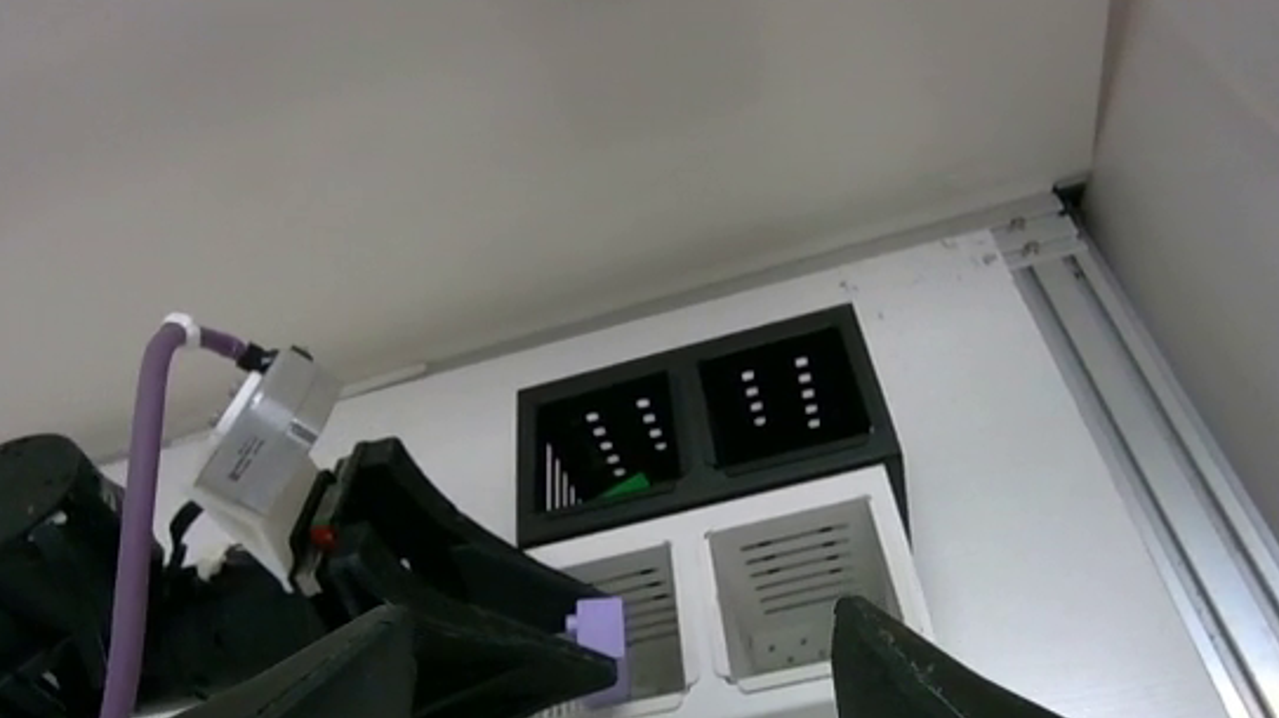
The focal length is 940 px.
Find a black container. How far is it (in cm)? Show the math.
Position in the image: (769, 408)
Edges: (519, 438), (887, 409)
Size in the image = √((887 − 519)² + (438 − 409)²) = 369 px
True size ≈ 18.9 cm
Distance = focal length × true size ÷ size in the image = 940 × 18.9 ÷ 369 = 48.1 cm
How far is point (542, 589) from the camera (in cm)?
39.2
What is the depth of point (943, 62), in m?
0.616
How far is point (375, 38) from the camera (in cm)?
57.0
